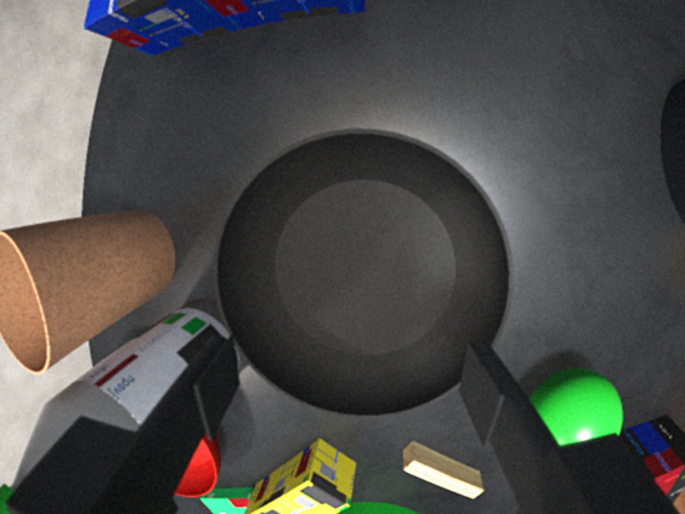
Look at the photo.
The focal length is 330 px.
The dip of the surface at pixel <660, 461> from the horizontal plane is 90 degrees.
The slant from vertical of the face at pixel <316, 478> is 0 degrees.
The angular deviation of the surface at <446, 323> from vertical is 54 degrees.
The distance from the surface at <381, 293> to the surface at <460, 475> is 13.0 centimetres.
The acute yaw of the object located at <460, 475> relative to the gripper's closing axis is 31 degrees.
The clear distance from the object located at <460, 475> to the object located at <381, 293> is 5.2 centimetres.
